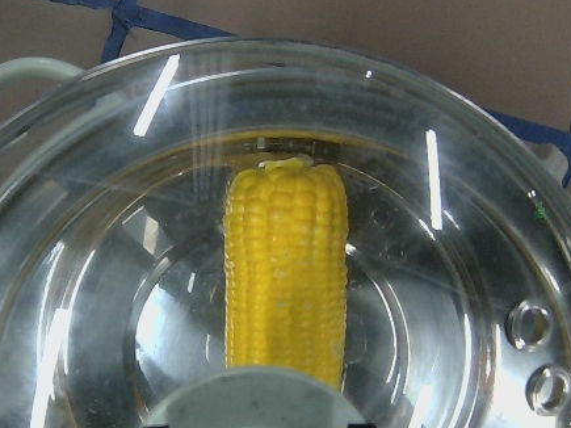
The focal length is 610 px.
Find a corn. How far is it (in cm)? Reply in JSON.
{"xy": [288, 252], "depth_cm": 22.7}
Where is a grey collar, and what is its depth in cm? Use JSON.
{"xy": [250, 402], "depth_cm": 15.5}
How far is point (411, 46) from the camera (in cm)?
30.8
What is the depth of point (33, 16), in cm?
31.3
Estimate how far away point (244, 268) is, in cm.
23.5
